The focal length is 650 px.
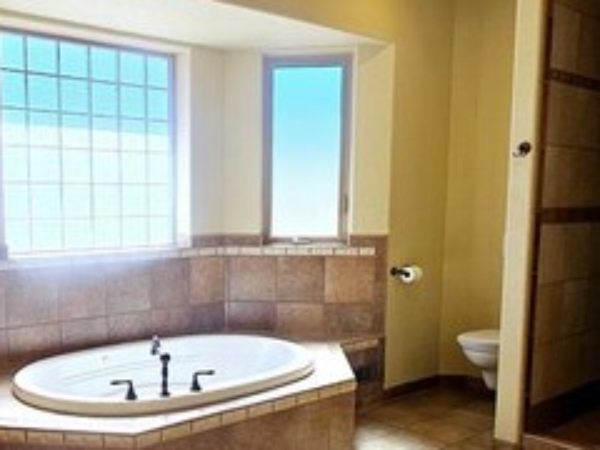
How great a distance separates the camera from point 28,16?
2.97 meters

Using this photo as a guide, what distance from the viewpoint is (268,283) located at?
3881 mm

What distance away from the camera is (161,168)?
3732 mm

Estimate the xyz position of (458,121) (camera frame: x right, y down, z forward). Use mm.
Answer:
(912, -621, 4297)

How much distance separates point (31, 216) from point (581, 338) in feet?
9.48

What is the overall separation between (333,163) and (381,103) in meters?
0.43

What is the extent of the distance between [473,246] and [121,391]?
2.39m

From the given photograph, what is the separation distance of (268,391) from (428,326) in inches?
71.3

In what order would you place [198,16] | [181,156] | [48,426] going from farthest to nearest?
[181,156] → [198,16] → [48,426]

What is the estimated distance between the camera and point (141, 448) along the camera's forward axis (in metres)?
2.15

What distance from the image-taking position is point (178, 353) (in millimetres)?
3365

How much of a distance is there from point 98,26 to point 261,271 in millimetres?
1644

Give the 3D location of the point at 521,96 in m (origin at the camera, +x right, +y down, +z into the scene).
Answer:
(0.92, -0.55, 3.15)

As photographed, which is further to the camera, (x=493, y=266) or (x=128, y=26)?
(x=493, y=266)

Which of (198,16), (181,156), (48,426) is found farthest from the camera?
(181,156)

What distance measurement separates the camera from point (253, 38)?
142 inches

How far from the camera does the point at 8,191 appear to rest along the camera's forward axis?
119 inches

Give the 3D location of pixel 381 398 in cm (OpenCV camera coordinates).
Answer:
(45, 104, 396)

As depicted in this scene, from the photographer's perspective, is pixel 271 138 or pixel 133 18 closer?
pixel 133 18

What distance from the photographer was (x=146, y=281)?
3.49m

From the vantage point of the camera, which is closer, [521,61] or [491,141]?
[521,61]

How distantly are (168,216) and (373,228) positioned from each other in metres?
1.19

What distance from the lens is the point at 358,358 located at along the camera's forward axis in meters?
3.79
